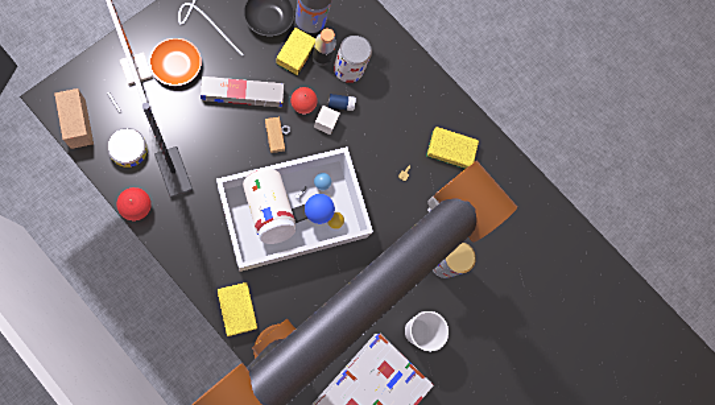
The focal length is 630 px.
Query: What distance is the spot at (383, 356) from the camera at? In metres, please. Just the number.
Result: 1.35
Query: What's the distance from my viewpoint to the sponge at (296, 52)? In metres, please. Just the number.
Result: 1.48
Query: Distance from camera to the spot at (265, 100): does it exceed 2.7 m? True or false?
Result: False.
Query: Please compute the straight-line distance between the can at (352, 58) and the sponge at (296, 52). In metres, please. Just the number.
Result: 0.15
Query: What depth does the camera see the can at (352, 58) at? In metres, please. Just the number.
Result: 1.43
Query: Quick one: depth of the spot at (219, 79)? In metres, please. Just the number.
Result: 1.44
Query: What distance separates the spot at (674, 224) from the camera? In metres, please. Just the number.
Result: 2.44
